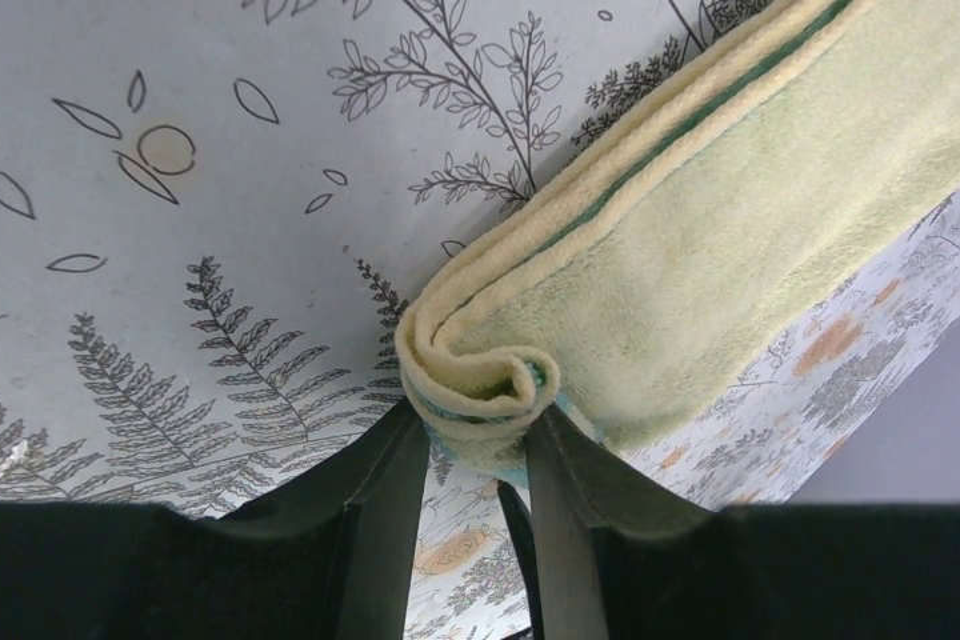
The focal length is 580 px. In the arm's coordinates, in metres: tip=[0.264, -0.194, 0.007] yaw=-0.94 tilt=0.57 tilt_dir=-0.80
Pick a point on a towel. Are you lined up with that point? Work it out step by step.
Towel: at (604, 310)
Where the gripper would land: (473, 401)
Offset right in the image ~ 0.036 m
Offset up in the image ~ 0.018 m
Image right, in the arm's axes = (cos(yaw), sin(yaw)) = (cos(-0.94), sin(-0.94)) = (0.590, -0.808)
Image up, in the arm's axes = (-sin(yaw), cos(yaw)) = (0.808, 0.590)
Move = offset right * image right + offset up * image up = 0.036 * (0.590, -0.808) + 0.018 * (0.808, 0.590) = (0.036, -0.018) m
Target = tip + move = (0.264, -0.194) + (0.036, -0.018) = (0.300, -0.212) m
Distance to move = sqrt(0.036**2 + (-0.018)**2) = 0.040 m
Lined up (within 0.02 m)? 0.040 >= 0.02, so no
